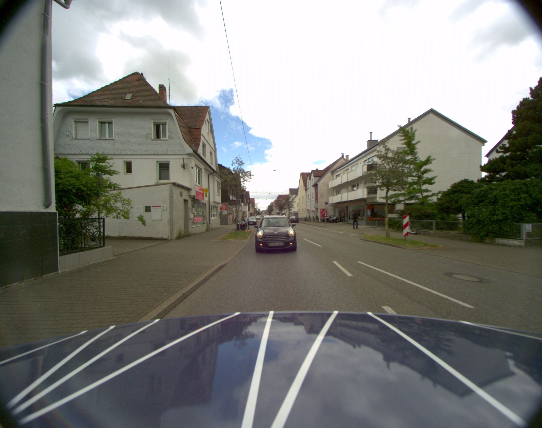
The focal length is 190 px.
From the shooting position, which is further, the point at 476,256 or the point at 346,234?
the point at 346,234

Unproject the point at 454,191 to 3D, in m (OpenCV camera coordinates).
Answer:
(10.19, -1.35, 10.62)

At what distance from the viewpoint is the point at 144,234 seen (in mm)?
11459

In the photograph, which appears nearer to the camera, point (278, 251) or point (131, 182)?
point (278, 251)

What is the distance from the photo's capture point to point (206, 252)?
8.63m

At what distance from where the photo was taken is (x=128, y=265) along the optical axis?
636cm

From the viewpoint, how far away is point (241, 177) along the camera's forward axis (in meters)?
14.3

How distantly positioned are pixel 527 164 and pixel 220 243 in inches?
643

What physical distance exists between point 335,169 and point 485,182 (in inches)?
986

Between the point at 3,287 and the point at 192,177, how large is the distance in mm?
11152

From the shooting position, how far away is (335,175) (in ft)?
113

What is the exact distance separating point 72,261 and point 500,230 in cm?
1619

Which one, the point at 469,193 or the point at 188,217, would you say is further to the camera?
the point at 188,217

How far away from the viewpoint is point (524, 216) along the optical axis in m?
8.10

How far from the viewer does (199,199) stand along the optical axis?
15.3 metres

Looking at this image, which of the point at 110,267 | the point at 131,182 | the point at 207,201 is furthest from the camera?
the point at 207,201

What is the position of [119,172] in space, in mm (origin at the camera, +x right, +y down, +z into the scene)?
(-10760, -3089, 13464)

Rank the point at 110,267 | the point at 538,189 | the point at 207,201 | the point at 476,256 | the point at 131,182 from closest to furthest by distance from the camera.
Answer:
the point at 110,267, the point at 476,256, the point at 538,189, the point at 131,182, the point at 207,201

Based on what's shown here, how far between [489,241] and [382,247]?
15.1ft

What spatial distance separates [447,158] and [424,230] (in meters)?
14.7

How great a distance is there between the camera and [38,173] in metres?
4.42

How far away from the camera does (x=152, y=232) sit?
449 inches

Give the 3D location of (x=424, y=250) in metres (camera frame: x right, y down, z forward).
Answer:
(6.74, 1.53, 8.40)
